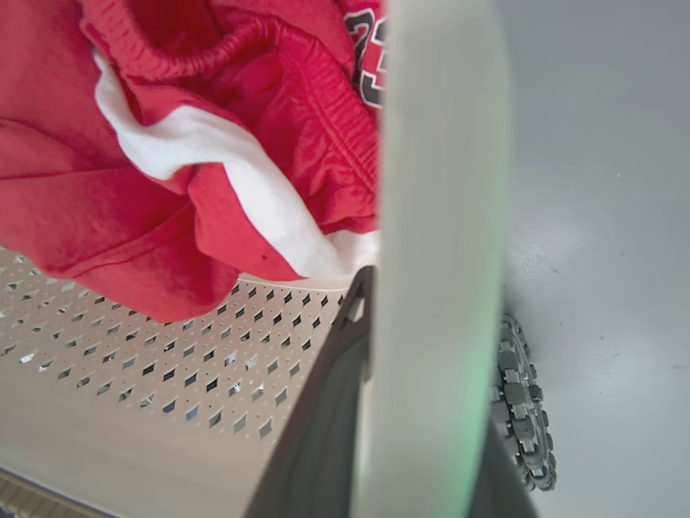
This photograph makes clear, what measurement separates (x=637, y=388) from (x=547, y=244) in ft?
0.882

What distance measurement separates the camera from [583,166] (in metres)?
0.355

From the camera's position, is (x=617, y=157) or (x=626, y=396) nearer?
(x=617, y=157)

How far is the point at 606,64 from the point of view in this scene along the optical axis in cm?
31.1

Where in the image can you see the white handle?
(436,215)

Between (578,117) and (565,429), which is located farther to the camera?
(565,429)

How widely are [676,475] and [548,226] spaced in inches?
20.03

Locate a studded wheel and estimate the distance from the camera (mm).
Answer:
[522, 418], 328 mm

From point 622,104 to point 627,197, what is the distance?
0.098 metres

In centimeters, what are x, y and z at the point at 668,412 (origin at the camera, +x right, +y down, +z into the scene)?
(47.0, 22.5, 46.0)

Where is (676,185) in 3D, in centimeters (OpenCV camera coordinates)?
(34.9, -7.8, 33.2)

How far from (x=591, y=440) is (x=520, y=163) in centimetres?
47.2

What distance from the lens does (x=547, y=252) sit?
1.349ft

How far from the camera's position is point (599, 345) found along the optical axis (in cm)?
44.6

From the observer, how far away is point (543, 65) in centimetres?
33.0

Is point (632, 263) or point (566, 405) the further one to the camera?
point (566, 405)

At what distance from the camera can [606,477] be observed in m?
0.555

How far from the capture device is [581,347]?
17.94 inches

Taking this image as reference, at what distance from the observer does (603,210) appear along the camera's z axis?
36.7 centimetres
